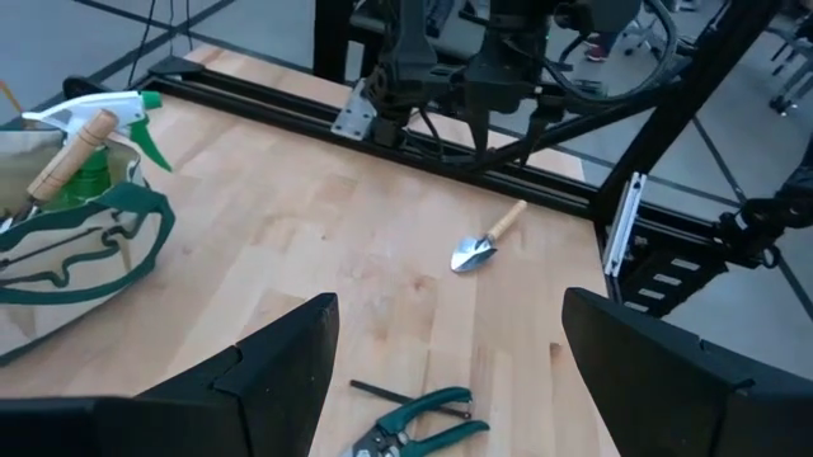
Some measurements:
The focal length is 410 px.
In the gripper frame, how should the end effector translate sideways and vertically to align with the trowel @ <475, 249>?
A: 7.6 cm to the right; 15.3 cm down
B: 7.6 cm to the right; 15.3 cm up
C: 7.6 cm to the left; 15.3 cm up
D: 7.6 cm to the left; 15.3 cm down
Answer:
A: 7.6 cm to the right; 15.3 cm down
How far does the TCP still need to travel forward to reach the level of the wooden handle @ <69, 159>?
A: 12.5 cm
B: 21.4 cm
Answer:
B: 21.4 cm
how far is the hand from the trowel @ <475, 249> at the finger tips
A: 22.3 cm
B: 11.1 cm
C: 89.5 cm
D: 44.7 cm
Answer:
D: 44.7 cm
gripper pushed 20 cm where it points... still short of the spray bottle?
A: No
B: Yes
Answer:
B: Yes
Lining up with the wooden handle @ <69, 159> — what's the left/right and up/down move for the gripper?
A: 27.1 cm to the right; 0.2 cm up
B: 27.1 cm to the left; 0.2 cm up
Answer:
B: 27.1 cm to the left; 0.2 cm up
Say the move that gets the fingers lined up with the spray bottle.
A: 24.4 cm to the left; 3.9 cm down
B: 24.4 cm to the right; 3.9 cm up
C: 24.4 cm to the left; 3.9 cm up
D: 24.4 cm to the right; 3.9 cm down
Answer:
C: 24.4 cm to the left; 3.9 cm up
